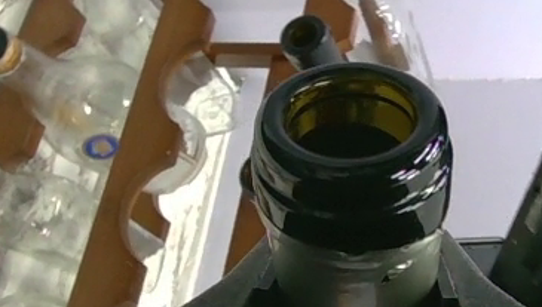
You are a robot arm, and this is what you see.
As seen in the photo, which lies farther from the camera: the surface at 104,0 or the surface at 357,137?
the surface at 104,0
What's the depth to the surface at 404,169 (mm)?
81 mm
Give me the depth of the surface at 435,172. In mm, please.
84 mm
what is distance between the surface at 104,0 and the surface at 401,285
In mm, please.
507 mm
